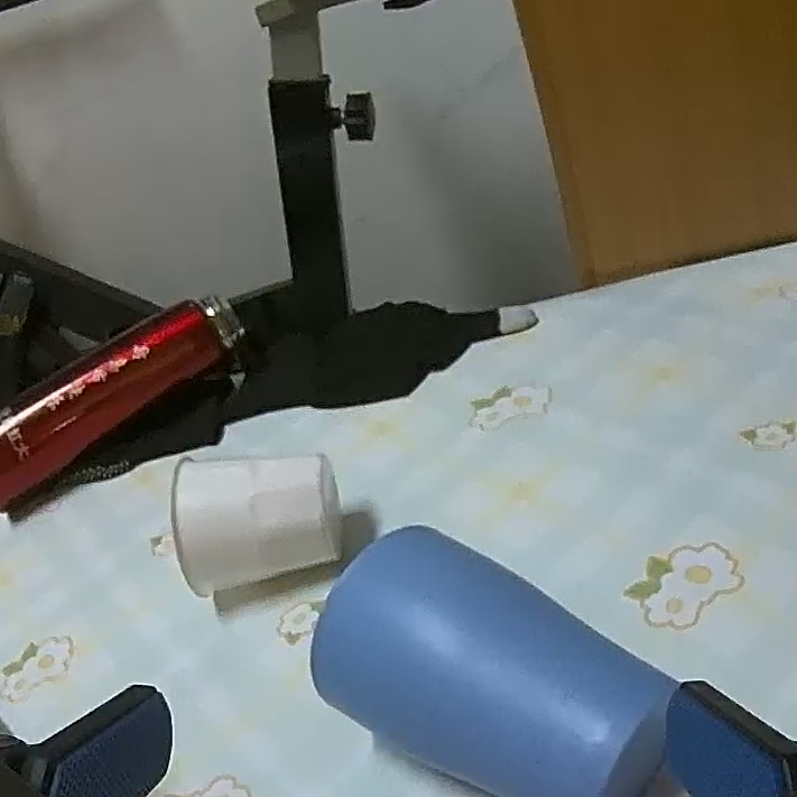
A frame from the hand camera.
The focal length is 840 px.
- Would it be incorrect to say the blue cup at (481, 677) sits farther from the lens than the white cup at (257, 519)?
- yes
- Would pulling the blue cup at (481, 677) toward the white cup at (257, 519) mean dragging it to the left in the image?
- yes
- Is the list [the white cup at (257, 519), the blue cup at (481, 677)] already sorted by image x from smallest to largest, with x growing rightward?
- yes
